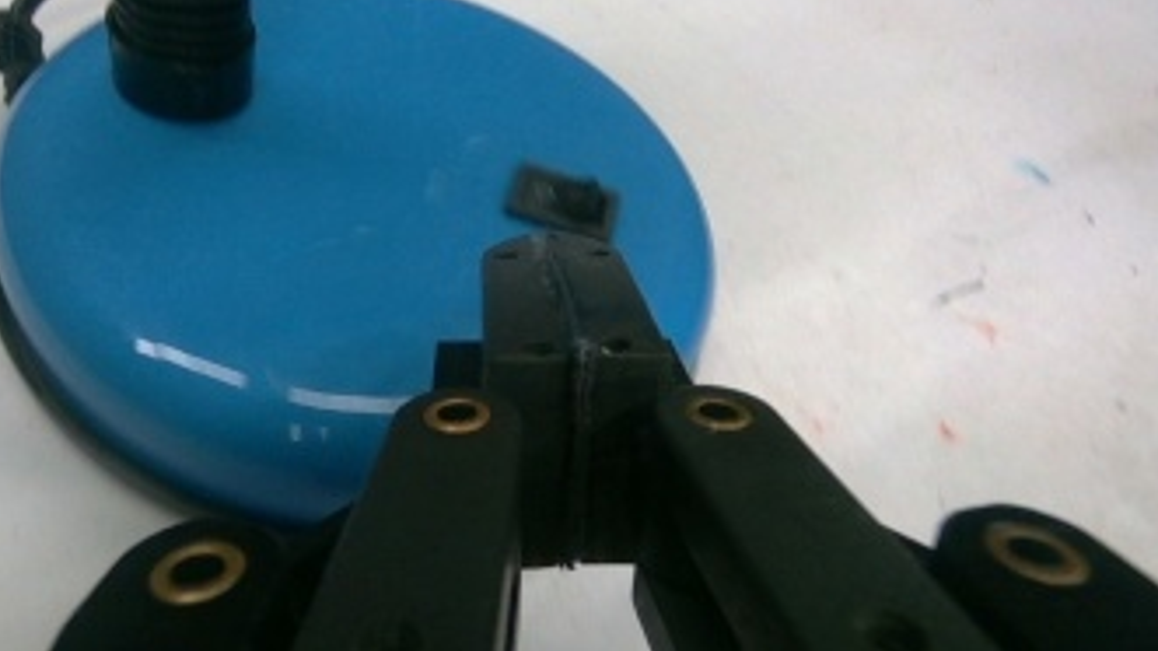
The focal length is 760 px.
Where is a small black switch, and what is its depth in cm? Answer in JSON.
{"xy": [561, 197], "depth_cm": 14.9}
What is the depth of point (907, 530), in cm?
15.4
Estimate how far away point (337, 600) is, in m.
0.054
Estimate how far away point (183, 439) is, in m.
0.112
